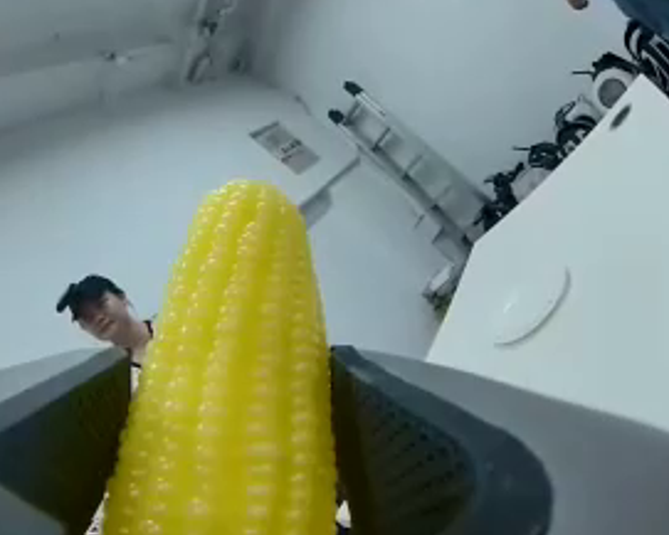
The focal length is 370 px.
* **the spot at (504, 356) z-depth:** 0.578 m
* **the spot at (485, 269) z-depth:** 0.907 m
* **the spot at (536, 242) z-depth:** 0.740 m
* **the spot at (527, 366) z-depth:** 0.512 m
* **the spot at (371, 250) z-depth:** 2.900 m
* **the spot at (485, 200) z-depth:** 3.016 m
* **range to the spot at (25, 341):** 1.351 m
